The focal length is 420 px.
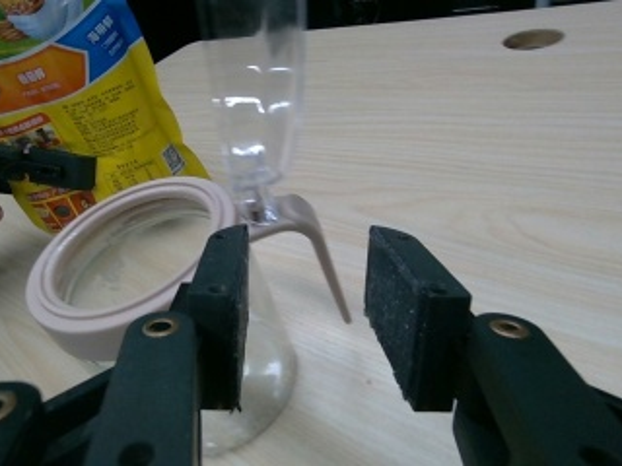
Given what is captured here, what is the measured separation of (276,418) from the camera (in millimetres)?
185

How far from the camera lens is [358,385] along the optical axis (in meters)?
0.190

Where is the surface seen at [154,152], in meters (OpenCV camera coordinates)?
(-0.101, -0.052, 0.264)

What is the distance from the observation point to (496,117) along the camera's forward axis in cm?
32.8

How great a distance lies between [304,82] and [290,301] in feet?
1.017

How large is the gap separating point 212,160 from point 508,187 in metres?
0.242

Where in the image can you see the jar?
(152, 282)

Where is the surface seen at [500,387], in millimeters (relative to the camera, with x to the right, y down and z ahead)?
(26, 21, 60)

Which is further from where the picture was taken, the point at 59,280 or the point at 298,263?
the point at 298,263

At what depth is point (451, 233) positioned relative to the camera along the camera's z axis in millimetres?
248

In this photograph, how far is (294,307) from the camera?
23.0cm

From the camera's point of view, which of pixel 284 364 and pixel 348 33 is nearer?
pixel 284 364

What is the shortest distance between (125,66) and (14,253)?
0.212 metres

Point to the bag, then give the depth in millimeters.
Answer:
[35, 88], 226 millimeters

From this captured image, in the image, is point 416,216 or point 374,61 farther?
point 374,61

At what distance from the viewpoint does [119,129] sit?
0.248 metres

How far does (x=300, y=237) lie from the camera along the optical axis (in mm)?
273

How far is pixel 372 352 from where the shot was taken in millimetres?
200

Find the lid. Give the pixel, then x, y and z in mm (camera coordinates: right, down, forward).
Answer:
[72,329], at (-72, 29, 122)

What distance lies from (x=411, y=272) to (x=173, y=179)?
4.83 inches
